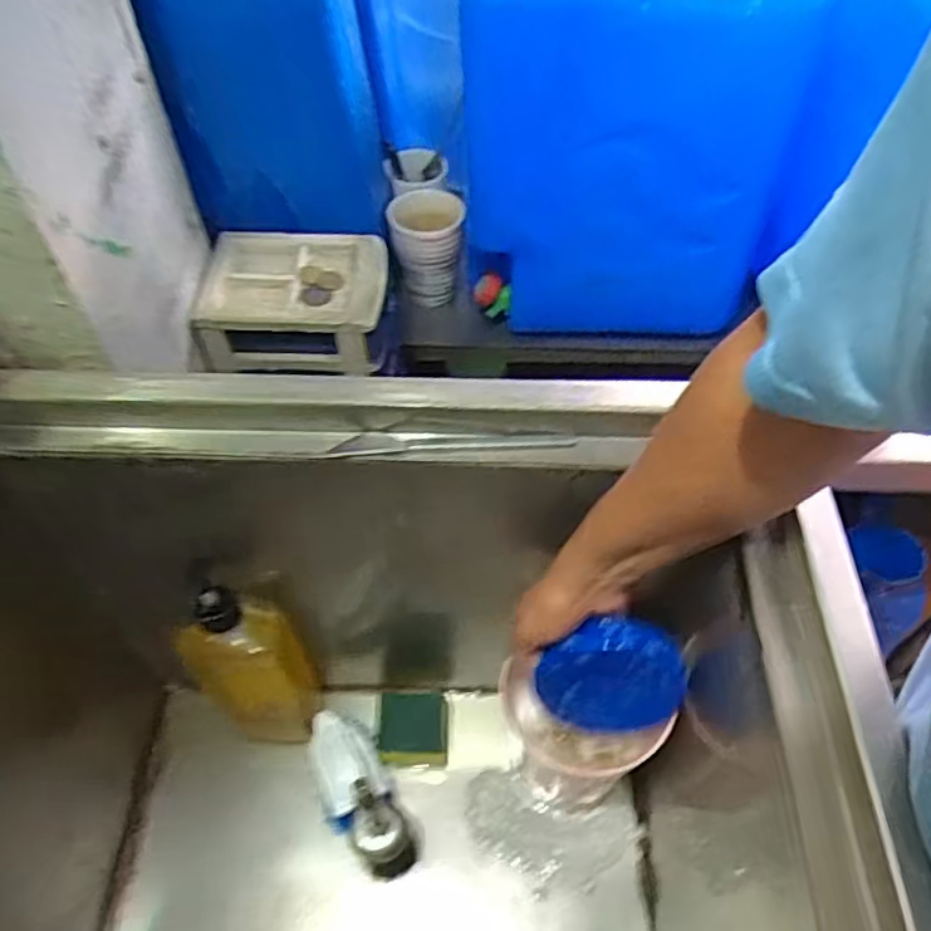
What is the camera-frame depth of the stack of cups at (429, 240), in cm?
86.9
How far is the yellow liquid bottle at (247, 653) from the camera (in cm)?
68.5
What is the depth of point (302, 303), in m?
0.687
